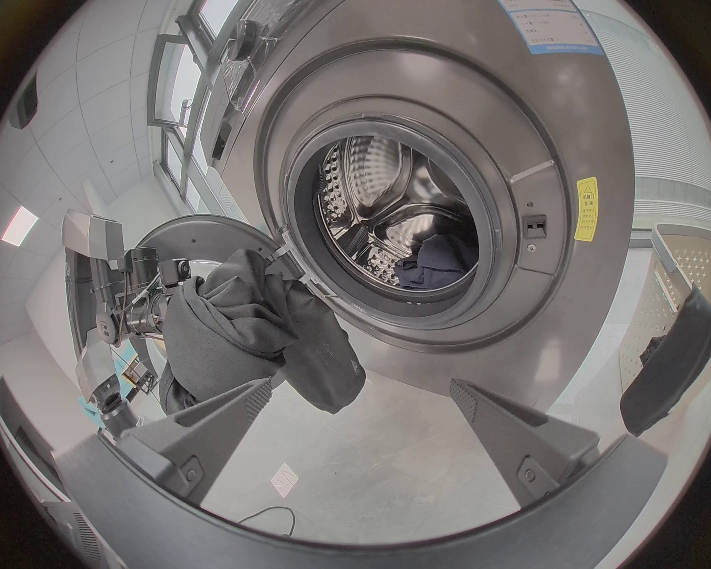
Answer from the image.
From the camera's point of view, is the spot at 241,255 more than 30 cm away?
Nope
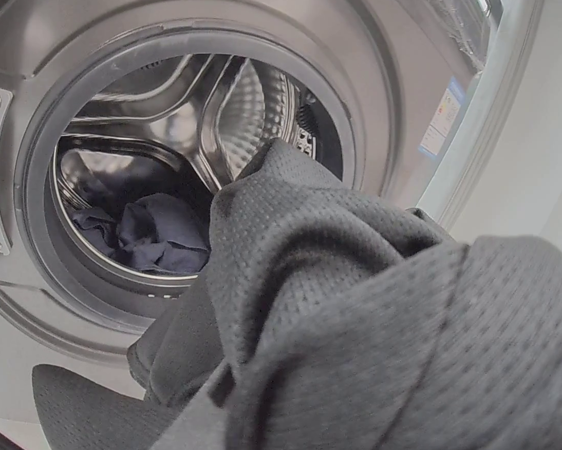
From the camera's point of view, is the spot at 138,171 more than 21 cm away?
Yep
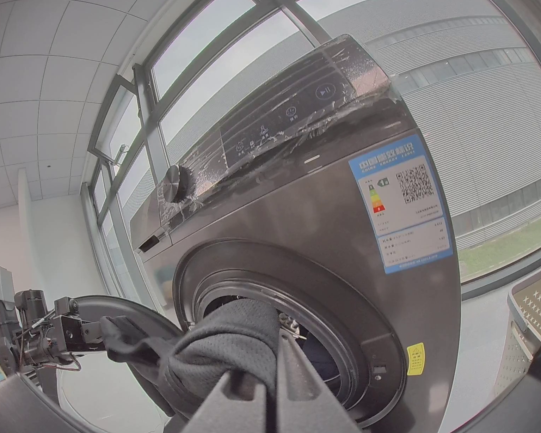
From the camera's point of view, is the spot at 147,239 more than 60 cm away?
Nope
